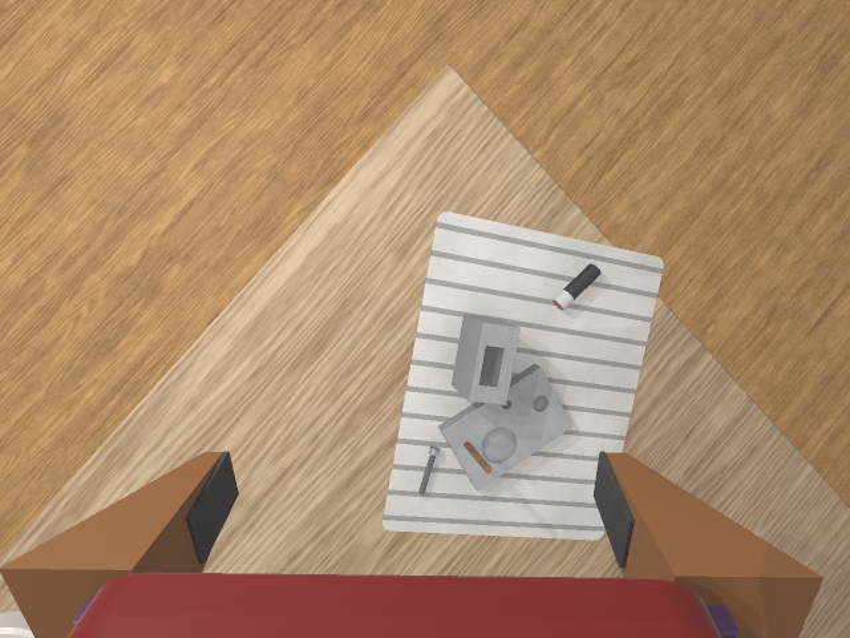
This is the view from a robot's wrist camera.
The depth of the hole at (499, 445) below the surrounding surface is 6 millimetres.
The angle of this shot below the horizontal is 74 deg.
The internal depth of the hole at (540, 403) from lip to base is 8 millimetres.
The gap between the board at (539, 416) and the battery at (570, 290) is 56 millimetres.
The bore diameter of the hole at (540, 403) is 16 millimetres.
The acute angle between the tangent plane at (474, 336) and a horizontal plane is 89 deg.
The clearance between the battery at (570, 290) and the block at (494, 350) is 55 millimetres.
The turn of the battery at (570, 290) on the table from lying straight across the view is 42 deg.
